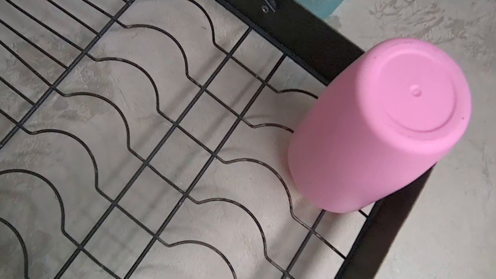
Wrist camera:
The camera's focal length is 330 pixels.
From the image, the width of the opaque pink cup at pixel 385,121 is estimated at 6.5 cm.
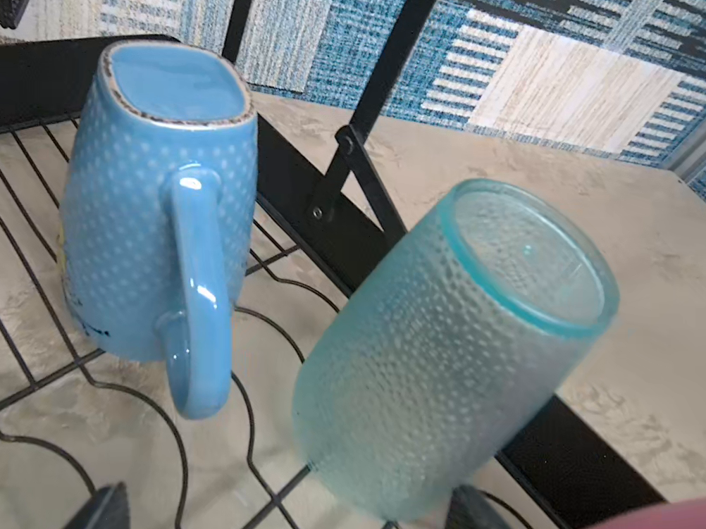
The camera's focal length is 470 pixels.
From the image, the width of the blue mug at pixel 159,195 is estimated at 7.2 cm.
